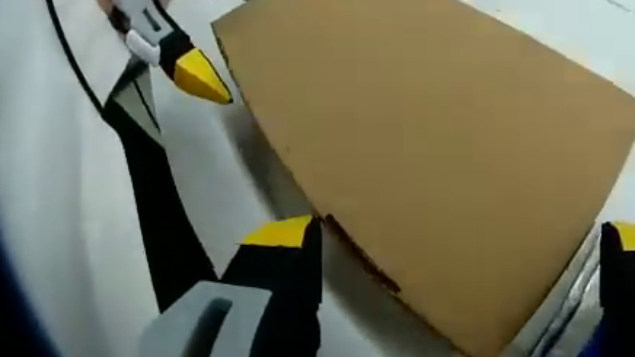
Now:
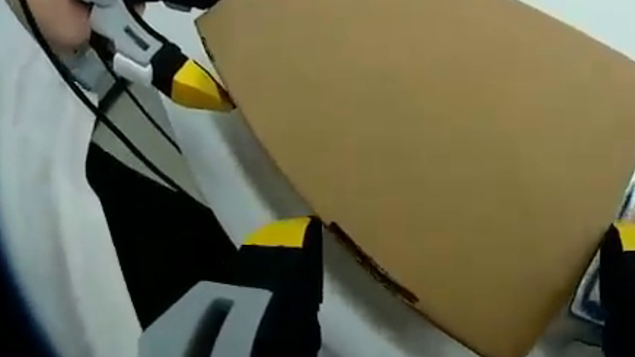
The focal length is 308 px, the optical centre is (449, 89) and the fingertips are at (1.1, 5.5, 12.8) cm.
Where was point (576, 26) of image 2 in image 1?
[566, 55]
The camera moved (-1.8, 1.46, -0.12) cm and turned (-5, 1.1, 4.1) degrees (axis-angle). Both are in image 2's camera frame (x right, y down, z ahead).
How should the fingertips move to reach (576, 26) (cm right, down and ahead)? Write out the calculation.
Same point in image 1: (566, 55)
Lens distortion: too large to triangulate
Estimated depth ~ 30.7 cm
Right of the camera ~ 13.6 cm
Down from the camera ~ -6.7 cm
Offset = (right, down, depth) - fingertips = (13.6, -6.7, 30.7) - (1.1, 5.5, 12.8) = (12.5, -12.2, 17.9) cm
Between the fingers? no
